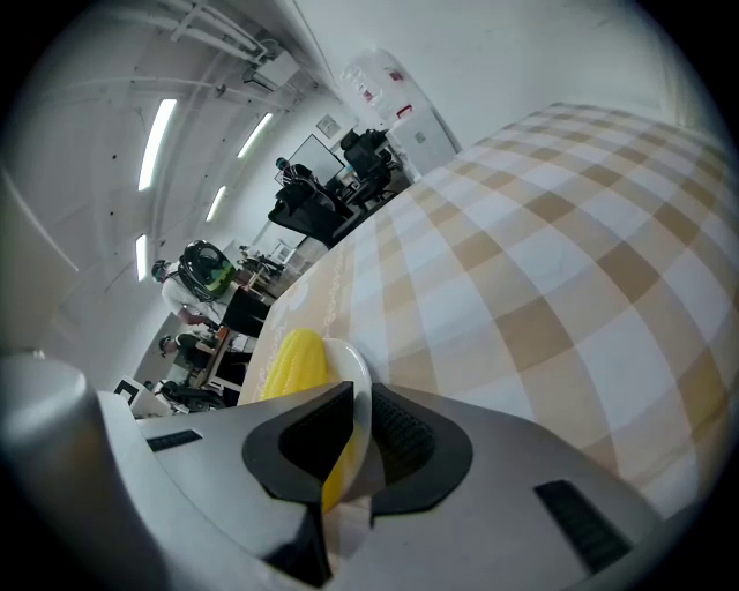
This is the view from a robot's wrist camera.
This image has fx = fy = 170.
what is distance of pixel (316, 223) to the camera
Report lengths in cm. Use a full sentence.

The z-distance from the camera to pixel (316, 223) is 113.2 cm.

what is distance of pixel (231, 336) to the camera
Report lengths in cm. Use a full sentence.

The z-distance from the camera to pixel (231, 336) is 158.8 cm.

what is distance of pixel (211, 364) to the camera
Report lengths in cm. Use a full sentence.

The z-distance from the camera to pixel (211, 364) is 126.1 cm.

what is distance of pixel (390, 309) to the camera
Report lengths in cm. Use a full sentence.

The z-distance from the camera to pixel (390, 309) is 14.2 cm.

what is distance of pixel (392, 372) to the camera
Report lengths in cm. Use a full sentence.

The z-distance from the camera to pixel (392, 372) is 10.9 cm.

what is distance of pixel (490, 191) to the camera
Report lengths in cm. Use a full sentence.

The z-distance from the camera to pixel (490, 191) is 13.3 cm.

